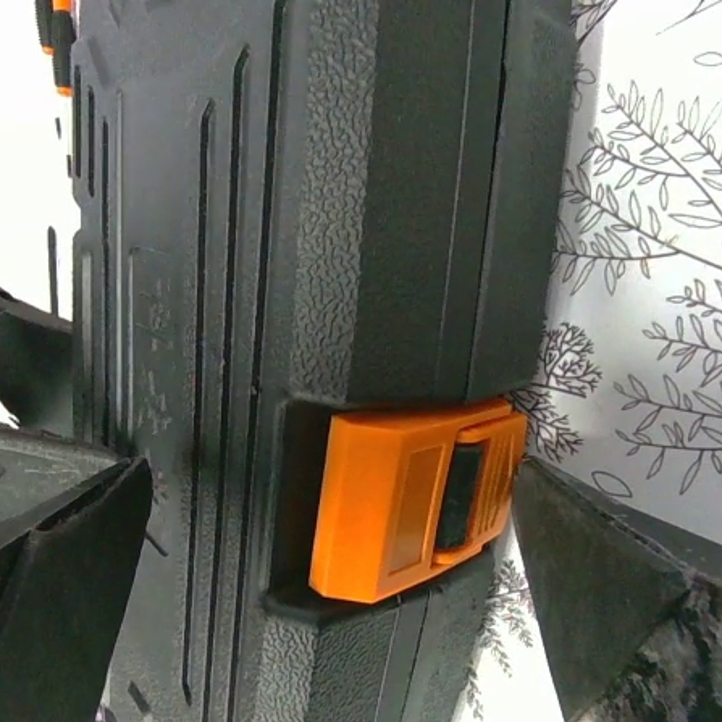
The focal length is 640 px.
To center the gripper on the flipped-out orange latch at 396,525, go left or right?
right
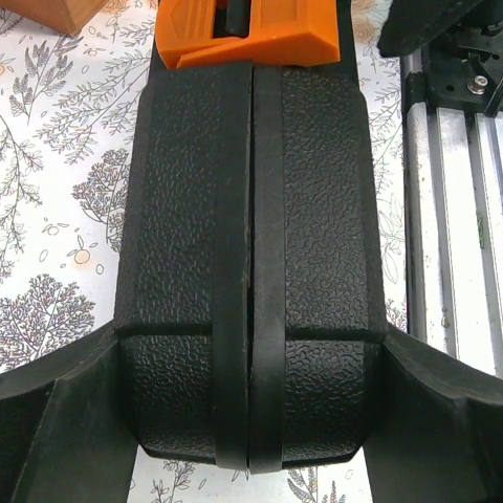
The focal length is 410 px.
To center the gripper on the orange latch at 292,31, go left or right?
right
